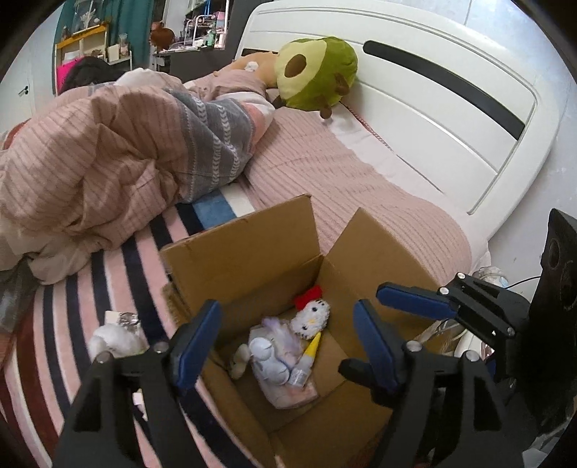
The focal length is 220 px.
Between the white kitty plush at (311, 318) and the point at (382, 289), the distance is 14 cm.
From the lens, the white kitty plush at (311, 318) is about 26 cm away.
The direct distance between the striped blanket at (107, 287) and the yellow-tipped tube at (309, 347) works out to 32 cm.
Between the white fluffy toy at (111, 341) and the point at (367, 172), the one that lies farther from the camera is the point at (367, 172).
In the depth comparison of the striped blanket at (107, 287) and the cardboard box at (252, 249), the closer one is the cardboard box.
